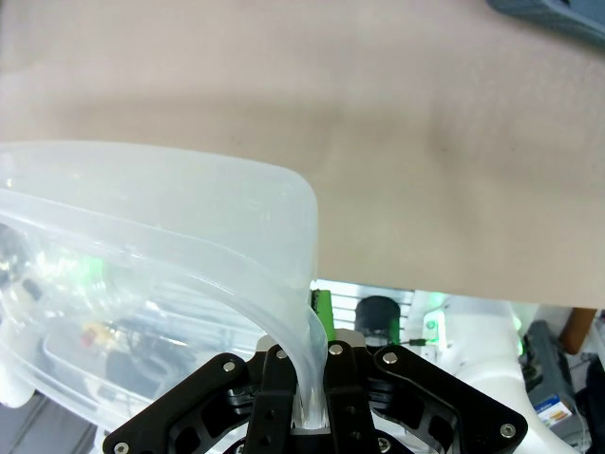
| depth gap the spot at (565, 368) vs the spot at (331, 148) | 90 centimetres. |
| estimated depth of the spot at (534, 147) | 27 centimetres. |
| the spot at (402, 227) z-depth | 34 centimetres. |
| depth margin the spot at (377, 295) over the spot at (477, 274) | 23 centimetres. |
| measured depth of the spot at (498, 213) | 31 centimetres. |
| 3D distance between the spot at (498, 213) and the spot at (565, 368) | 157 centimetres. |
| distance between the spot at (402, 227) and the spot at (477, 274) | 11 centimetres. |
